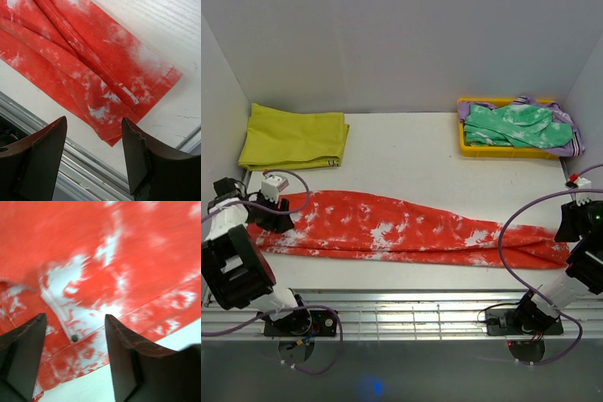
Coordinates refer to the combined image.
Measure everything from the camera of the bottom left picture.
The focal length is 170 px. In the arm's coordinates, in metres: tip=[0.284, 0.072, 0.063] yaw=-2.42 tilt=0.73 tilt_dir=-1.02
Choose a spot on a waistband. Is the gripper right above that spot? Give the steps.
Waistband: pixel (89, 354)
Where the gripper would land: (71, 309)
Error right in the image ≈ 0.019 m
Error up in the image ≈ -0.051 m
Image right, in the arm's axes = (cos(yaw), sin(yaw)) = (cos(-2.42), sin(-2.42)) = (-0.751, -0.661)
Image up, in the arm's axes = (-sin(yaw), cos(yaw)) = (0.661, -0.751)
Move = error right × image right + error up × image up = 0.019 × (-0.751, -0.661) + (-0.051) × (0.661, -0.751) = (-0.048, 0.026) m
New position = tip + move = (0.284, 0.072) + (-0.048, 0.026) = (0.236, 0.098) m
Distance to move = √((-0.048)² + 0.026²) = 0.055 m
Lined up (within 0.02 m)? 0.055 ≥ 0.02, so no
